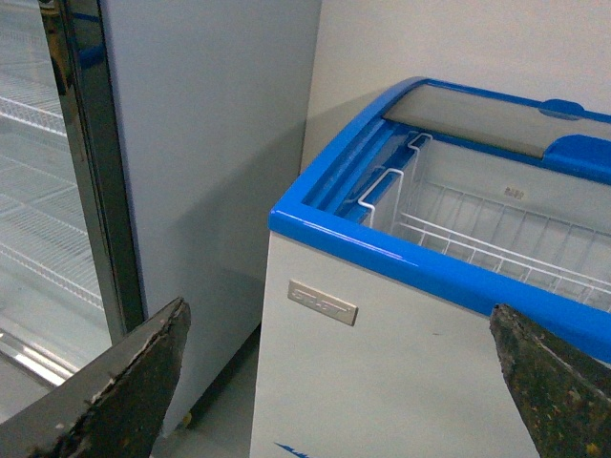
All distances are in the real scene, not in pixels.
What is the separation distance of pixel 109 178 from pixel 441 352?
0.40m

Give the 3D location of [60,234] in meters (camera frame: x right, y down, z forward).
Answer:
(-0.550, 0.000, 0.849)

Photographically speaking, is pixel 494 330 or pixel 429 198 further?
pixel 429 198

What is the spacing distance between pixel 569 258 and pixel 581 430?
802 mm

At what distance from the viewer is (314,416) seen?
0.45 meters

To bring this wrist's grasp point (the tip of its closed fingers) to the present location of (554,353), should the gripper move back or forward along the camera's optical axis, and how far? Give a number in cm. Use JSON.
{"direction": "back", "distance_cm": 2.4}

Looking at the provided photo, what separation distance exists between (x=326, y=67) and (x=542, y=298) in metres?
0.72

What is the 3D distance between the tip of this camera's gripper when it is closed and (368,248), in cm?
21.9

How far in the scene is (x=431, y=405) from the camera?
0.36m

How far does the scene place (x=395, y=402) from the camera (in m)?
0.38

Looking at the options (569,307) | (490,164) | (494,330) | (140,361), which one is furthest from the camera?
(490,164)

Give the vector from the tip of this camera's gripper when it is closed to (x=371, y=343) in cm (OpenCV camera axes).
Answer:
(5.4, 8.2, 25.8)

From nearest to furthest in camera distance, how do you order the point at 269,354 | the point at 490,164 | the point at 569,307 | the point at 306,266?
the point at 569,307
the point at 306,266
the point at 269,354
the point at 490,164

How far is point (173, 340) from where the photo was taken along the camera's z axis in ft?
0.29

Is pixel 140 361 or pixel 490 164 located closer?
pixel 140 361

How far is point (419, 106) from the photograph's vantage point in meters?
0.58

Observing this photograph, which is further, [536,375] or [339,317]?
[339,317]

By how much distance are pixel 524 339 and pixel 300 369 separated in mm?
364

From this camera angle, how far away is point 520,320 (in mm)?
90

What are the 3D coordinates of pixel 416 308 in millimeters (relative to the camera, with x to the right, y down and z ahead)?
(94, 63, 320)

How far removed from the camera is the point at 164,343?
8.3cm

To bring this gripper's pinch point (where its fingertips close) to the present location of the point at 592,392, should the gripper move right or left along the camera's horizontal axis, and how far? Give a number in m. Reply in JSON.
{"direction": "right", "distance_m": 0.044}

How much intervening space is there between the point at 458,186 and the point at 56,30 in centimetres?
69.5

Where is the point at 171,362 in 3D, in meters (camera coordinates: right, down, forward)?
(-0.031, 0.030, 0.088)

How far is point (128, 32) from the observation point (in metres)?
0.39

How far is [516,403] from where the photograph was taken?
0.09m

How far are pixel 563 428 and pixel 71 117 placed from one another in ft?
1.51
